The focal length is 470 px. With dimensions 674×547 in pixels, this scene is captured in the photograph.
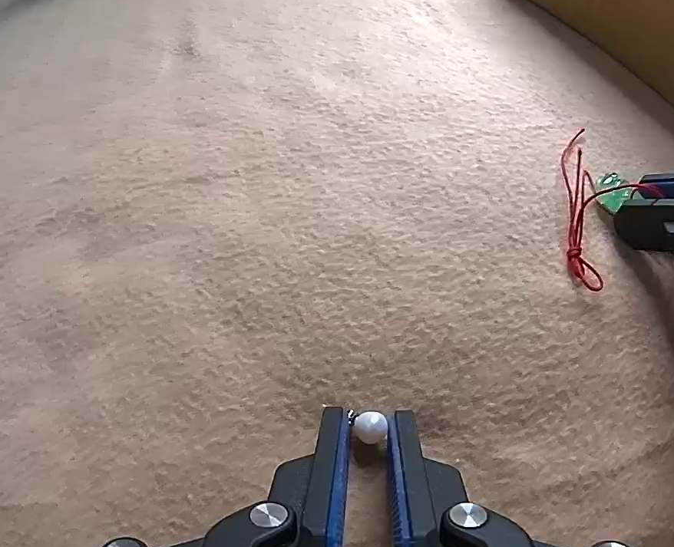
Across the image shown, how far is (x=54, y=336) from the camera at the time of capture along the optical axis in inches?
5.32

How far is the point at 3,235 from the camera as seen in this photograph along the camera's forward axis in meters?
0.155

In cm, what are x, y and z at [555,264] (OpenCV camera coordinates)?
(7.2, -0.4, 14.5)

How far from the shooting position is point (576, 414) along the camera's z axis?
121 millimetres

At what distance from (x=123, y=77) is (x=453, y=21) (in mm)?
167

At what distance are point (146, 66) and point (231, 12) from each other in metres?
0.058

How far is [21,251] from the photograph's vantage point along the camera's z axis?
15.1cm

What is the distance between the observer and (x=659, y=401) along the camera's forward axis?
0.397ft

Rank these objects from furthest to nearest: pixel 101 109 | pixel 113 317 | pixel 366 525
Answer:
pixel 101 109 → pixel 113 317 → pixel 366 525

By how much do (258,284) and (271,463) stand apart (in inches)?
2.12

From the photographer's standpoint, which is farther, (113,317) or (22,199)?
(22,199)

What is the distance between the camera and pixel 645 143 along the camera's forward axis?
174mm

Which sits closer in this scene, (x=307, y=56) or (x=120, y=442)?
(x=120, y=442)

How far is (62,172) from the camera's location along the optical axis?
6.66 inches

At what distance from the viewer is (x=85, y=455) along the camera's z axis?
0.386 feet

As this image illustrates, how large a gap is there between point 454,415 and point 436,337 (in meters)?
0.023

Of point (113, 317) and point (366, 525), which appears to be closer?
point (366, 525)

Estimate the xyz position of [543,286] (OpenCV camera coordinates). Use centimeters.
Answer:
(6.6, 0.4, 14.1)

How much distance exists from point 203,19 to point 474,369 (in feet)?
0.723

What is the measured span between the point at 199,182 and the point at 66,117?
0.091 metres

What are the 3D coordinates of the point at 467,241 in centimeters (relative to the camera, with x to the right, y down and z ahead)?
(4.2, -1.1, 14.9)

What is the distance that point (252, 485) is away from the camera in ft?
0.378

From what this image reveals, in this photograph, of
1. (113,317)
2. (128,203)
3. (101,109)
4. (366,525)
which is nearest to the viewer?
(366,525)
